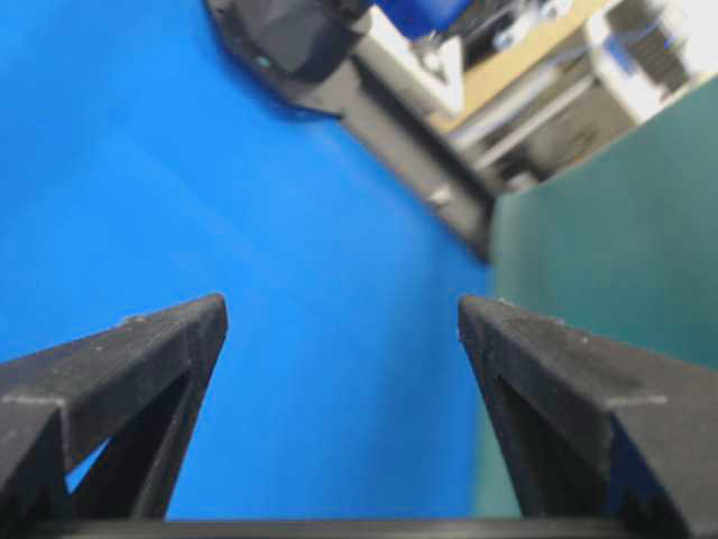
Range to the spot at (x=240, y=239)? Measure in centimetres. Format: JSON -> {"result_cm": 59.9}
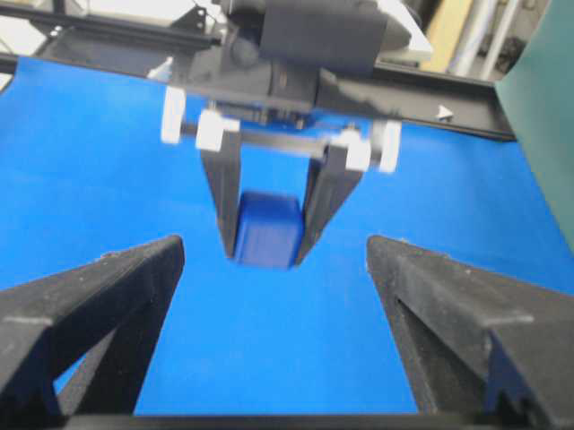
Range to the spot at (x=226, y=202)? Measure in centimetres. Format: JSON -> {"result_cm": 30.9}
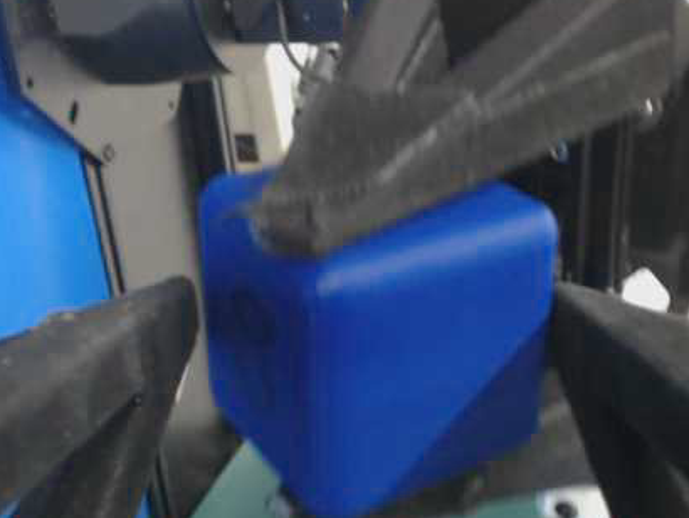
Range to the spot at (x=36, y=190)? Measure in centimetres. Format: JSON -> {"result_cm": 57.8}
